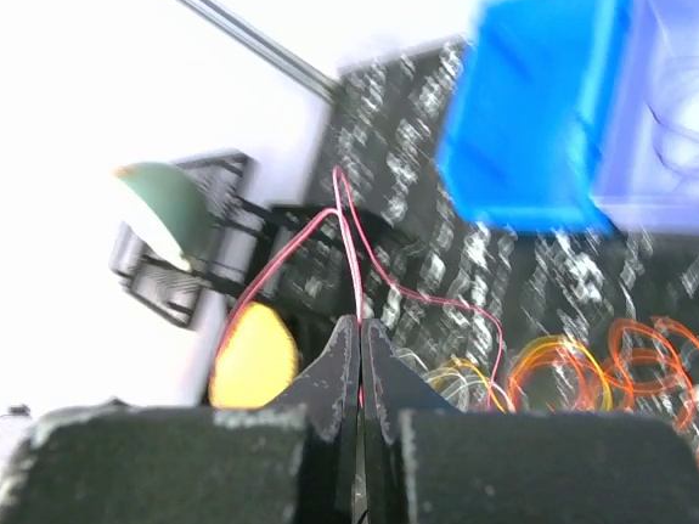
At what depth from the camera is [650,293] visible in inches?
16.51

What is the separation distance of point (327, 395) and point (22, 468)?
0.058 meters

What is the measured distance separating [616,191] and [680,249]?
0.075 m

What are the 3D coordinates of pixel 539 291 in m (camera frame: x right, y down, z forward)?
(0.201, 0.031, 0.497)

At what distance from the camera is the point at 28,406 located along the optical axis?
27.11 inches

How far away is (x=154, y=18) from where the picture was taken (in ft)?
2.402

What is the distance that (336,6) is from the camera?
2.280ft

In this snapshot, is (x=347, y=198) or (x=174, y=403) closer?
(x=347, y=198)

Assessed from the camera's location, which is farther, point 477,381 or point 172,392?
point 172,392

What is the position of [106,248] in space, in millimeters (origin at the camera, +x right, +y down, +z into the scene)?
(-368, -20, 731)

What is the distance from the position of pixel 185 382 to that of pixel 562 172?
0.685 m

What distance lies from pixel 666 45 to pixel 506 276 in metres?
0.282

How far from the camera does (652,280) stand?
16.61 inches

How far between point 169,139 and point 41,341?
13.96 inches

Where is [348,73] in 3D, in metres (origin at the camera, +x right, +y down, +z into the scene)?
(-0.002, -0.348, 0.881)

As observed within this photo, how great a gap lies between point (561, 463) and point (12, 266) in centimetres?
78.6

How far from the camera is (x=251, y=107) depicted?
852 mm

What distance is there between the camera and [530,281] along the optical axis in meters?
0.507

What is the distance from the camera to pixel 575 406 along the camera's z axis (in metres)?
0.439

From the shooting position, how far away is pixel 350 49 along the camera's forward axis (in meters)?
0.802

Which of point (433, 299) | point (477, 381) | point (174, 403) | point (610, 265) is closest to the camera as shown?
point (610, 265)

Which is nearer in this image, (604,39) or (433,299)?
(604,39)

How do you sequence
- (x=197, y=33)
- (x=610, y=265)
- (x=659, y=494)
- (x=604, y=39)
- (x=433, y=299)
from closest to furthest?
1. (x=659, y=494)
2. (x=604, y=39)
3. (x=610, y=265)
4. (x=433, y=299)
5. (x=197, y=33)
